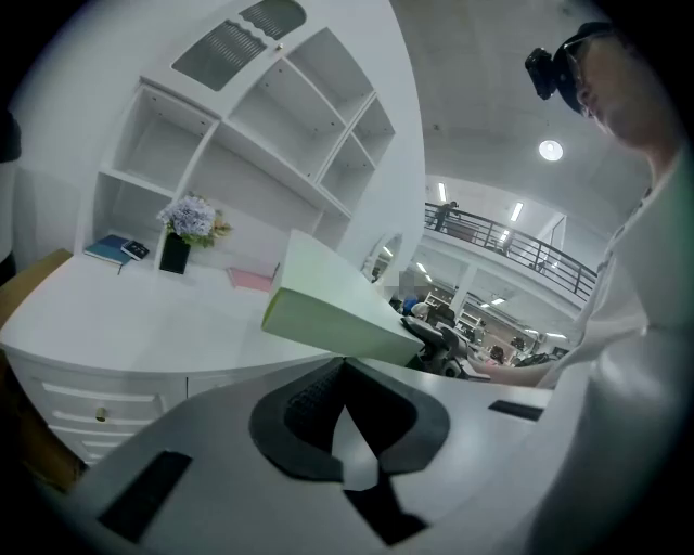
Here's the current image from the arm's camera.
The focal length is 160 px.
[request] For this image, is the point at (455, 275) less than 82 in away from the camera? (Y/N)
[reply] N.
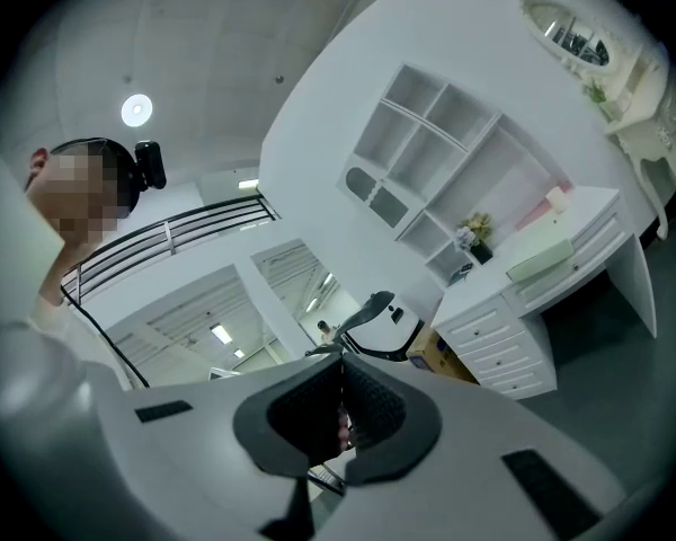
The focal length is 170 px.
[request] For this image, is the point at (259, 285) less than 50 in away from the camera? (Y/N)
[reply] N.
